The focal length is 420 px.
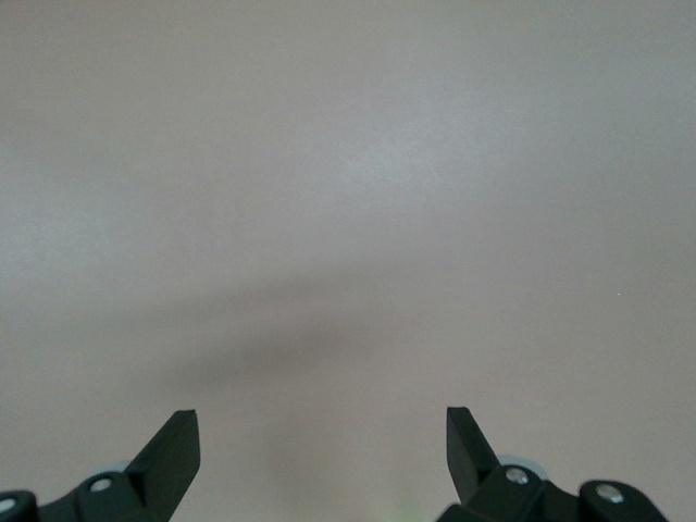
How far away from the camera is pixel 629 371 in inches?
24.97

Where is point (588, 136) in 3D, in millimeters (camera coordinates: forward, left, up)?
(597, -340, 181)

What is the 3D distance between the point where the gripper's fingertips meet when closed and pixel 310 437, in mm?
537

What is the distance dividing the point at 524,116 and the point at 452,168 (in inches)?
4.83

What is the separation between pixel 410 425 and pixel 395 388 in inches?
2.53

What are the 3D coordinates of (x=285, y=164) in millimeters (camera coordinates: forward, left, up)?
(610, 95, 142)

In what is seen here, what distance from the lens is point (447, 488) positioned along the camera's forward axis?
65.9 cm

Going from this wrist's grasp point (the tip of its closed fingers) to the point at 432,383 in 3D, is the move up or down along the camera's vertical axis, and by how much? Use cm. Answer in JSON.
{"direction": "down", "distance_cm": 12.4}

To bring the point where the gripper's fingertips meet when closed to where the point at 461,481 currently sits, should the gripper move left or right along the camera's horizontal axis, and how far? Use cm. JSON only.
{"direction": "right", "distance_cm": 4.4}

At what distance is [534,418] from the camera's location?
25.31 inches

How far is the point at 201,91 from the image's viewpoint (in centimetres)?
59.5

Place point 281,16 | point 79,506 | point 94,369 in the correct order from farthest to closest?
point 94,369 → point 281,16 → point 79,506

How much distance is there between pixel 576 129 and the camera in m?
0.60

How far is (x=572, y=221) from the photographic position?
0.61m

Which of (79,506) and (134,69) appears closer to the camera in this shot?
(79,506)

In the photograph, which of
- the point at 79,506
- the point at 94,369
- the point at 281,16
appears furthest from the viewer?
the point at 94,369

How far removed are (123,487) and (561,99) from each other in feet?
2.19

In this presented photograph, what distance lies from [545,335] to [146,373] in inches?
24.01

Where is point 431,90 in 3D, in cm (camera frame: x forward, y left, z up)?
(59.2, -11.4, 24.3)

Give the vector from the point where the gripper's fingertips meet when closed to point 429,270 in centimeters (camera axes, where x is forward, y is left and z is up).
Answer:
(46.2, -12.7, 4.9)

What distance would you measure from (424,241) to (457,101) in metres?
0.20

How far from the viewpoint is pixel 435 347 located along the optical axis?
63.6cm

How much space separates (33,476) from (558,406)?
828 mm

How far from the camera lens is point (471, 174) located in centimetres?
60.6

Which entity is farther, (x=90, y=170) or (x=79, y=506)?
(x=90, y=170)

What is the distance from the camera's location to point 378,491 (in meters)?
0.66

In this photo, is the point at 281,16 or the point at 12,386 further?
the point at 12,386
